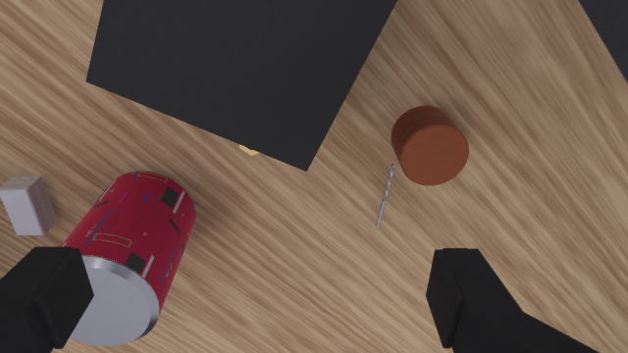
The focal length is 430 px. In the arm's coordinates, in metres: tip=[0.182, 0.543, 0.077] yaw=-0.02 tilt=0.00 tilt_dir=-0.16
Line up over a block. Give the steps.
Block: pixel (27, 205)
Where the gripper would land: (283, 94)
Error right in the picture: about -0.200 m
Error up in the picture: about -0.112 m
Picture right, in the arm's axes = (cos(yaw), sin(yaw)) = (cos(-0.02), sin(-0.02)) = (1.000, -0.020)
Picture up, in the arm's axes = (-sin(yaw), cos(yaw)) = (0.020, 1.000)
Move = error right * picture right + error up * picture up = -0.200 * (1.000, -0.020) + (-0.112) * (0.020, 1.000) = (-0.202, -0.108) m
New position = tip + move = (0.182, 0.543) + (-0.202, -0.108) = (-0.020, 0.435) m
Distance to move = sqrt((-0.202)^2 + (-0.108)^2) = 0.229 m
Already lined up (within 0.02 m)? 0.229 >= 0.02, so no
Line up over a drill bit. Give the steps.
Drill bit: pixel (385, 198)
Where the gripper would land: (283, 94)
Error right in the picture: about 0.075 m
Error up in the picture: about -0.119 m
Picture right, in the arm's axes = (cos(yaw), sin(yaw)) = (cos(-0.02), sin(-0.02)) = (1.000, -0.020)
Picture up, in the arm's axes = (-sin(yaw), cos(yaw)) = (0.020, 1.000)
Move = error right * picture right + error up * picture up = 0.075 * (1.000, -0.020) + (-0.119) * (0.020, 1.000) = (0.073, -0.120) m
New position = tip + move = (0.182, 0.543) + (0.073, -0.120) = (0.255, 0.423) m
Distance to move = sqrt(0.073^2 + (-0.120)^2) = 0.140 m
Already lined up (within 0.02 m)? 0.140 >= 0.02, so no
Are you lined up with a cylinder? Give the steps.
Cylinder: pixel (429, 145)
Where the gripper would land: (283, 94)
Error right in the picture: about 0.093 m
Error up in the picture: about -0.053 m
Picture right, in the arm's axes = (cos(yaw), sin(yaw)) = (cos(-0.02), sin(-0.02)) = (1.000, -0.020)
Picture up, in the arm's axes = (-sin(yaw), cos(yaw)) = (0.020, 1.000)
Move = error right * picture right + error up * picture up = 0.093 * (1.000, -0.020) + (-0.053) * (0.020, 1.000) = (0.092, -0.055) m
New position = tip + move = (0.182, 0.543) + (0.092, -0.055) = (0.274, 0.488) m
Distance to move = sqrt(0.092^2 + (-0.055)^2) = 0.107 m
Lined up (within 0.02 m)? 0.107 >= 0.02, so no
